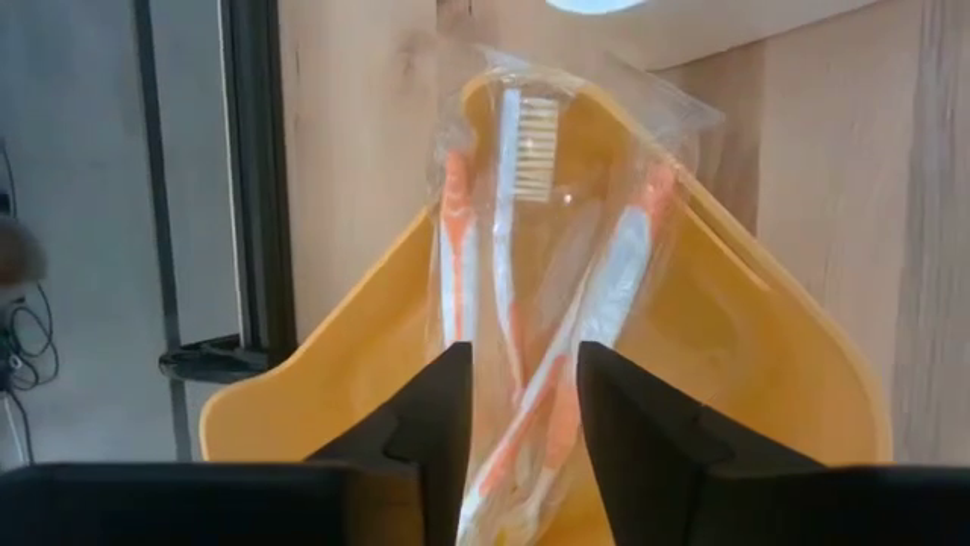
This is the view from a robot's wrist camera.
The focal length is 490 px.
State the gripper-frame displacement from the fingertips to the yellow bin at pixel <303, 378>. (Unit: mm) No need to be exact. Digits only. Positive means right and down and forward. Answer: (-88, 54, 82)
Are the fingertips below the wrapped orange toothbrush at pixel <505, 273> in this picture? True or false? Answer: True
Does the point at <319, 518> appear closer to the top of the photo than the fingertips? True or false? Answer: False
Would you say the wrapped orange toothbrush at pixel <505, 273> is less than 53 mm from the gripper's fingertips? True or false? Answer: True
